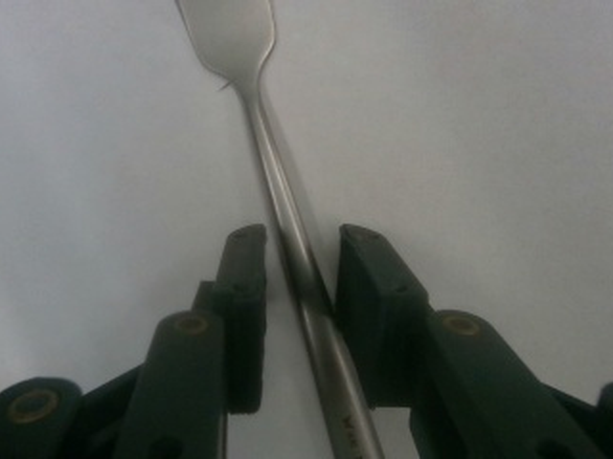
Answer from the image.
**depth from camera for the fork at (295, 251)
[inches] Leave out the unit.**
4.4

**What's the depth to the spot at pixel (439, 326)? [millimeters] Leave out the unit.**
69

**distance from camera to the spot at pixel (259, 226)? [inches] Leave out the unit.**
4.4

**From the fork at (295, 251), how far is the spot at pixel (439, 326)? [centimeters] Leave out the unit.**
5.1

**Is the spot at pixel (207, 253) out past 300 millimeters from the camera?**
nope

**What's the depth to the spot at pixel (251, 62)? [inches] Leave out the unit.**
4.5

